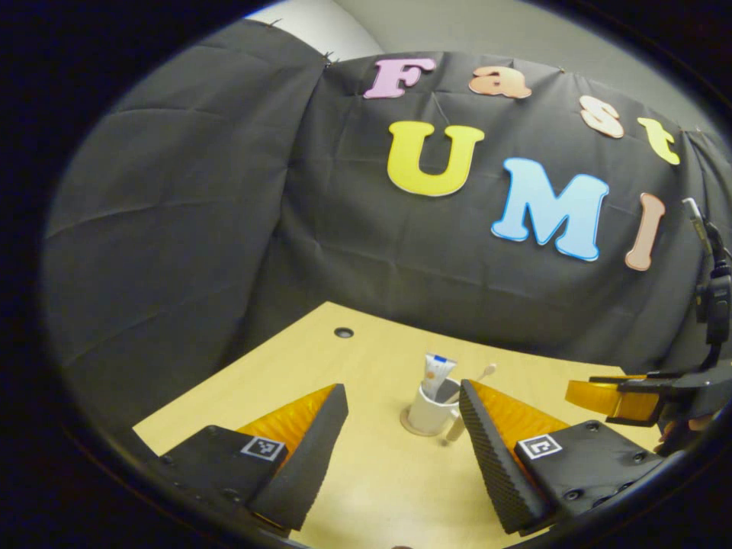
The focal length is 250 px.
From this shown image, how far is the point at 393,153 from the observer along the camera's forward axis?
0.897 meters

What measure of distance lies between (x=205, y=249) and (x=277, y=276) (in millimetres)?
468

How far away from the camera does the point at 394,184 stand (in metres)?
0.907

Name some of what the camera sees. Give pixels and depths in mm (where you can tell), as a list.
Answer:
- wooden desktop (373, 487)
- round pale coaster (406, 425): 377 mm
- toothbrush (486, 371)
- white toothpaste tube (439, 371): 346 mm

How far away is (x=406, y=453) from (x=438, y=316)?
25.10 inches

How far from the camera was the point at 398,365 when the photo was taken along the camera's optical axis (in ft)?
1.888

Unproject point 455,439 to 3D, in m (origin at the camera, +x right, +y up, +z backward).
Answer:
(0.150, -0.349, -0.326)

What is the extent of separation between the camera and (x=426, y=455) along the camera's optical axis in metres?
0.303

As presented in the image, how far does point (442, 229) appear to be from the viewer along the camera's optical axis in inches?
33.17

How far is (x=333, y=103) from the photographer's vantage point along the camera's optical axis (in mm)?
989

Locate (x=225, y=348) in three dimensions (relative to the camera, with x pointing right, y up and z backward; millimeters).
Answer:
(-642, -364, -904)

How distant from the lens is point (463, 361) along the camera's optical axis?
0.611 meters

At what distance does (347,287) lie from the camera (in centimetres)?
103.1

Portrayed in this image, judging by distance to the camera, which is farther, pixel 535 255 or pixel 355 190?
pixel 355 190

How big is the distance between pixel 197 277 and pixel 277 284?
1.593 feet

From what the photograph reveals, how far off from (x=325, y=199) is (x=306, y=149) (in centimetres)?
36.8

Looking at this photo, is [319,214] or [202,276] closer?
[202,276]

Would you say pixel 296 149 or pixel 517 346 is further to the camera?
pixel 296 149
